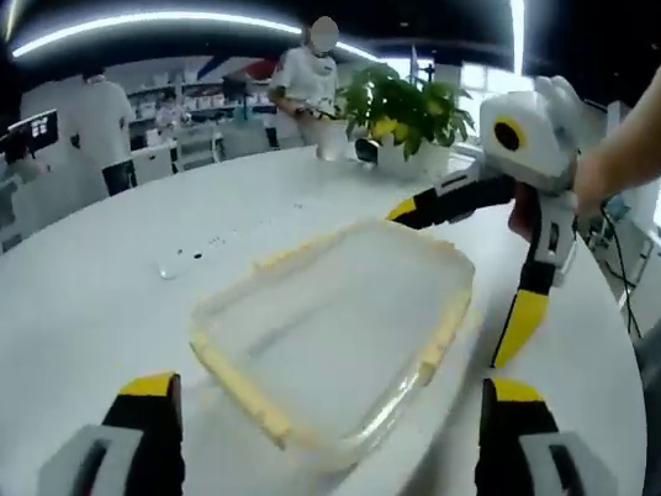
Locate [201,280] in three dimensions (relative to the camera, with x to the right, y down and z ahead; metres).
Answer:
(-0.141, 0.035, 0.259)

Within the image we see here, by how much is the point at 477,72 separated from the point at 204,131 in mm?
4904

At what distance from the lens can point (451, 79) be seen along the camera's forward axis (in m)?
3.989

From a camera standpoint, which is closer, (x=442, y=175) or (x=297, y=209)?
(x=297, y=209)

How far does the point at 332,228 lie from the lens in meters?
0.381

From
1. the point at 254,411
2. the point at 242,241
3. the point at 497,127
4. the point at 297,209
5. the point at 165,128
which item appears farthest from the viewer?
the point at 165,128

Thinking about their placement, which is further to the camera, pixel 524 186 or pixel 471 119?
pixel 471 119

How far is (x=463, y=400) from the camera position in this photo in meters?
0.145

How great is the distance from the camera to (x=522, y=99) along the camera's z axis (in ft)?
0.397

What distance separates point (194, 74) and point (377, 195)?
513.9 centimetres

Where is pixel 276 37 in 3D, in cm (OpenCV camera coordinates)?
(-102.5, -398.2, 366.1)

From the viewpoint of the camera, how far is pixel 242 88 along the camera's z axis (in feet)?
11.158

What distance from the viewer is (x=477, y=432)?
12.0 cm

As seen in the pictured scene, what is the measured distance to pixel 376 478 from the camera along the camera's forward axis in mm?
102

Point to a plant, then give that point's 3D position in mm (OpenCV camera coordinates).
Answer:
(406, 107), at (182, -343, 552)

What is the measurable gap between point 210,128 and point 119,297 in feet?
9.874

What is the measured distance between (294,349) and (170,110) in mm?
5147

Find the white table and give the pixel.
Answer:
(79,311)

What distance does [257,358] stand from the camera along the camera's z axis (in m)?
0.179
